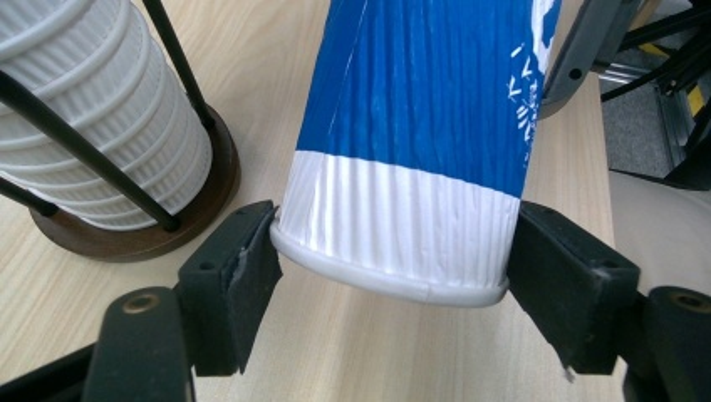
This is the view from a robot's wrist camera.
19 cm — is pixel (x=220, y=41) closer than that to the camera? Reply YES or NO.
NO
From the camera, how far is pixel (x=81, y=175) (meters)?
Approximately 0.138 m
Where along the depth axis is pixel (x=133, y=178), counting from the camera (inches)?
Approximately 6.0 in
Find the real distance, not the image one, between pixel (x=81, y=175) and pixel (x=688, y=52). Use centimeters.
Approximately 140.0 cm
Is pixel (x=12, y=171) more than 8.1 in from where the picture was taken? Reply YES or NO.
NO
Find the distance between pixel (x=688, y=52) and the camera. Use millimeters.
Approximately 1003 mm
